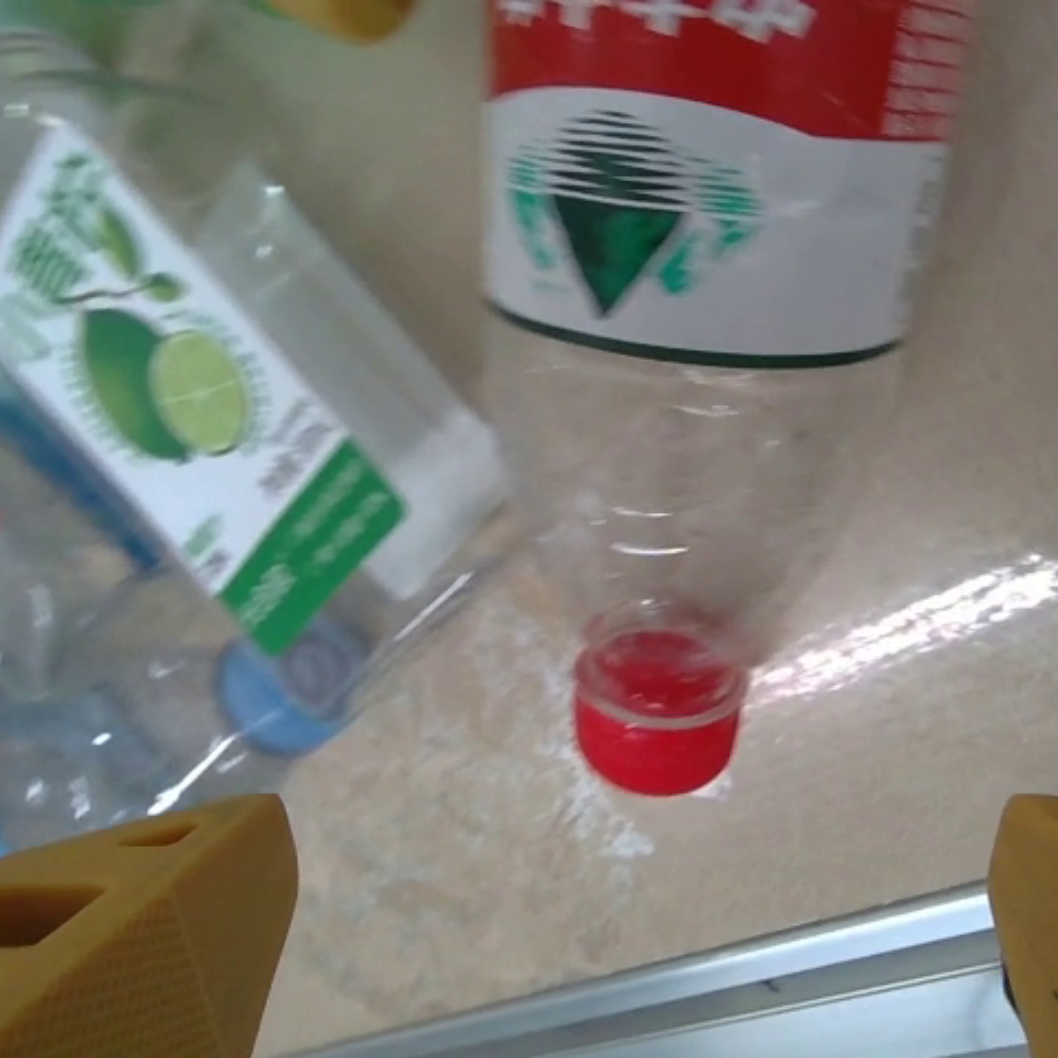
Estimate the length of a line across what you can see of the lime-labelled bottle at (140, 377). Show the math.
Actual size ≈ 7.8 cm
Opposite edges: (39, 475), (303, 221)
Size in pixels = √((303 − 39)² + (475 − 221)²) = 366 px
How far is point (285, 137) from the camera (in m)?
0.18
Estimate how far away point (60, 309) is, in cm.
16.2
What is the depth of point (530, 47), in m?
0.10
